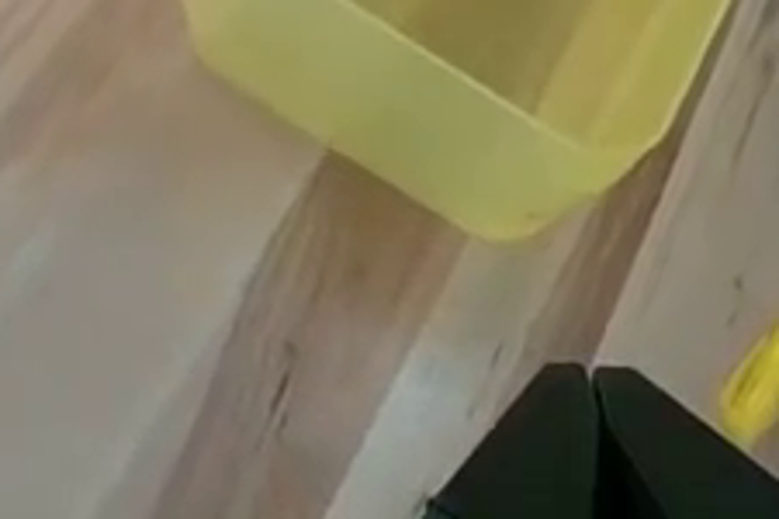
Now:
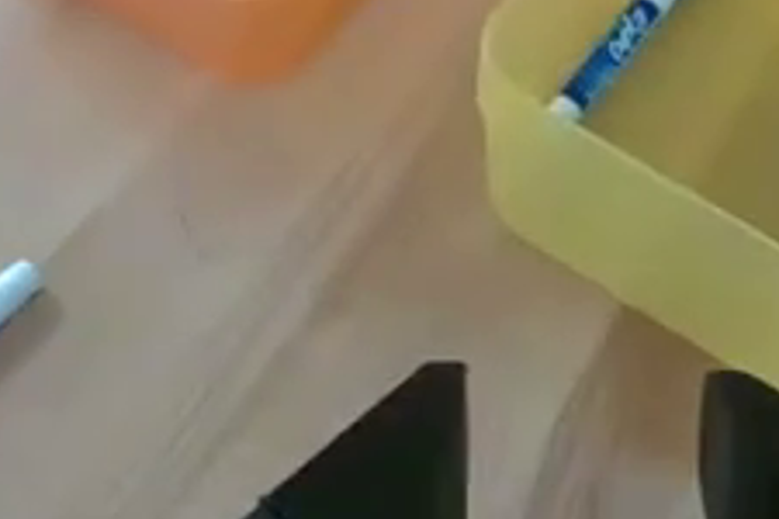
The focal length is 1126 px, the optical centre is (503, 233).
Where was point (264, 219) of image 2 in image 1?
out of view
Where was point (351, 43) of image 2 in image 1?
out of view
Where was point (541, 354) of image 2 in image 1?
[240, 200]
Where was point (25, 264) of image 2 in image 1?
out of view
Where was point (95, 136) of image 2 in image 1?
out of view
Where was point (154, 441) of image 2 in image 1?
out of view
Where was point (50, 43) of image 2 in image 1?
out of view
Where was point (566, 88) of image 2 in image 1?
out of view
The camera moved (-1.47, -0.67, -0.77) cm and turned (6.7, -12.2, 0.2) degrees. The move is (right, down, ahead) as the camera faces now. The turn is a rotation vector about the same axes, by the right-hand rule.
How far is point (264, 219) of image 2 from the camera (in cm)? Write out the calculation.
In image 1: out of view, so can't triangulate
Depth by eye: about 30.6 cm
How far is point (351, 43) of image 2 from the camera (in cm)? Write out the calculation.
In image 1: out of view, so can't triangulate
Depth by eye: about 34.1 cm
